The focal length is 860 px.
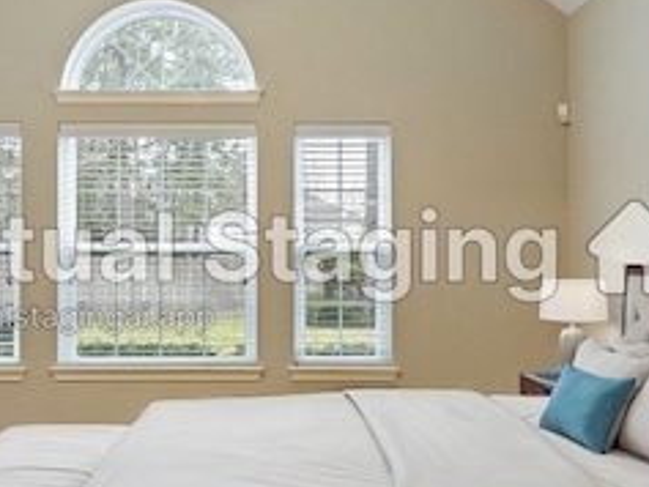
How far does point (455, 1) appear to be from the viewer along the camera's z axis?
5.27 m

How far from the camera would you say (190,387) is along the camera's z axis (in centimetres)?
519

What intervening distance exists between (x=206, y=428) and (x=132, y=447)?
1.20 ft

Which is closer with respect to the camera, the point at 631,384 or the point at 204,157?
the point at 631,384

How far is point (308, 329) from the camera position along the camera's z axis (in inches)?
207

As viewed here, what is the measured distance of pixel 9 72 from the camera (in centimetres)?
516

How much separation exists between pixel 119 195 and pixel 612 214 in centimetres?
286

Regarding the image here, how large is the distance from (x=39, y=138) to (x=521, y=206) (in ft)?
9.69

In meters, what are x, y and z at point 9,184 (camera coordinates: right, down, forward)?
(-1.92, -0.36, 5.18)

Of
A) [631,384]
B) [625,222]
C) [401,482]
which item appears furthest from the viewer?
[625,222]

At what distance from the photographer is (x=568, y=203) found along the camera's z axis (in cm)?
529

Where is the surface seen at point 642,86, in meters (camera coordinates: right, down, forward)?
(1.56, -0.77, 4.31)

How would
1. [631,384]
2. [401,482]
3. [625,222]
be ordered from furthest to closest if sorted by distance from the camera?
[625,222]
[631,384]
[401,482]

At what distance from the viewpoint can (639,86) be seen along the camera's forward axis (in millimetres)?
4346

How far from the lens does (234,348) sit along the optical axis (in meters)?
5.28

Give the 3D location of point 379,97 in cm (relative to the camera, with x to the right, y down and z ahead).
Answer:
(32, -88, 524)

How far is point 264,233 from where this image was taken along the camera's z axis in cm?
522

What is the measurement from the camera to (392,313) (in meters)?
5.24

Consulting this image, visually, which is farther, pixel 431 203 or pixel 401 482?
pixel 431 203

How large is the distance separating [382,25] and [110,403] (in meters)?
2.82

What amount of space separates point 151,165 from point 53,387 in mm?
1471

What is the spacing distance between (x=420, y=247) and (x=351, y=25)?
1.41m

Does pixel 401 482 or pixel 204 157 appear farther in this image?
pixel 204 157
